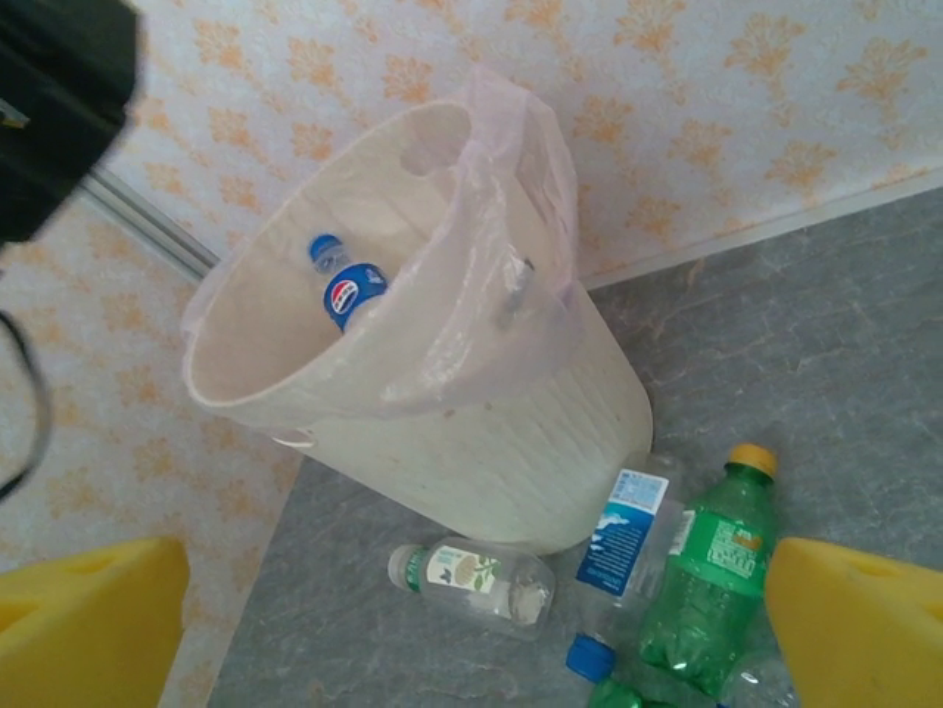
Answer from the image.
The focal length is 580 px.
<question>A crop window is centered on the green bottle at pixel 707,590. To re-center it on the blue-labelled bottle at pixel 348,288, which way should it slide, left or right?</question>
<answer>left</answer>
<question>If the robot collected items in top-down order as shown in the photo, which of the blue-labelled bottle at pixel 348,288 or the green bottle at pixel 707,590 would be collected later?</question>
<answer>the green bottle</answer>
<question>After rotating the picture half a turn, is the blue-labelled bottle at pixel 348,288 on the right or left of the green bottle at pixel 707,590?</question>
<answer>right</answer>
